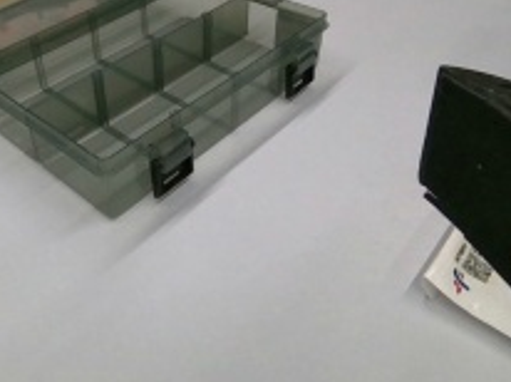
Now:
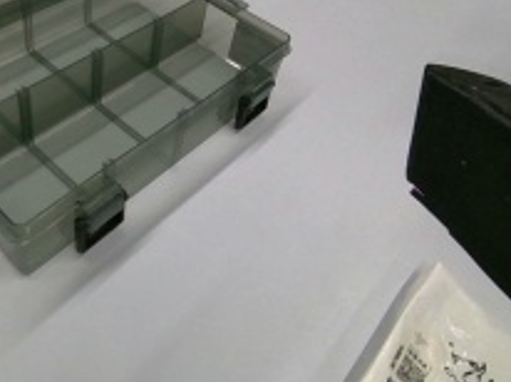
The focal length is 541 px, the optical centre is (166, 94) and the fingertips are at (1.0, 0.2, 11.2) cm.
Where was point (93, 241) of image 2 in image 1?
[168, 188]
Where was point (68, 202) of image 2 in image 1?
[142, 144]
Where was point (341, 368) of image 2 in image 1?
[410, 269]
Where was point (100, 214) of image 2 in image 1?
[172, 156]
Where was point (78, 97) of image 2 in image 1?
[144, 89]
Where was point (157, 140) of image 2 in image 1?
[214, 99]
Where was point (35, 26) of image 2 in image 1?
[102, 39]
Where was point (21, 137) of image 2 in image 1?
[98, 121]
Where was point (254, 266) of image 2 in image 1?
[316, 200]
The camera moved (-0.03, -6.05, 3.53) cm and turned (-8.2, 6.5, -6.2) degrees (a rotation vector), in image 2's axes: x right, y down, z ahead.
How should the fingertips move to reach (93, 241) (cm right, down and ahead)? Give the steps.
Match in image 1: (168, 188)
Lens distortion: small
Without the rotation = (168, 188) rotated by (8.2, -6.5, 6.2) degrees = (101, 106)
Parallax in y = 106 − 241 = -135 px
Pixels from centre = 106 − 94 = 12 px
Depth = (focal length × move down − pixels from centre × move ahead) ÷ parallax = (541 × (-6.05) − 12 × 3.53) ÷ (-135) = (-3273.05 − 42.36) ÷ (-135) = -3315.41 ÷ (-135) = 24.6 cm
Right of the camera = (x − centre x) × depth ÷ focal length = (93 − 166) × 24.6 ÷ 541 = -3.3 cm
Down from the camera = (y − centre y) × depth ÷ focal length = (241 − 94) × 24.6 ÷ 541 = 6.7 cm
From the fingertips = (right, down, depth) − fingertips = (-3.3, 6.7, 24.6) − (1.0, 0.2, 11.2) = (-4.3, 6.5, 13.4) cm
Would the fingertips close on that exact spot? no
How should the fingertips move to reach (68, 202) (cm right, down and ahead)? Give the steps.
Match in image 1: (142, 144)
Lens distortion: small
Without the rotation = (142, 144) rotated by (8.2, -6.5, 6.2) degrees = (79, 60)
Parallax in y = 60 − 202 = -142 px
Pixels from centre = 60 − 94 = -34 px
Depth = (focal length × move down − pixels from centre × move ahead) ÷ parallax = (541 × (-6.05) − (-34) × 3.53) ÷ (-142) = (-3273.05 − (-120.02)) ÷ (-142) = -3153.03 ÷ (-142) = 22.2 cm
Right of the camera = (x − centre x) × depth ÷ focal length = (68 − 166) × 22.2 ÷ 541 = -4.0 cm
Down from the camera = (y − centre y) × depth ÷ focal length = (202 − 94) × 22.2 ÷ 541 = 4.4 cm
From the fingertips = (right, down, depth) − fingertips = (-4.0, 4.4, 22.2) − (1.0, 0.2, 11.2) = (-5.0, 4.2, 11.0) cm
Would the fingertips close on that exact spot? no
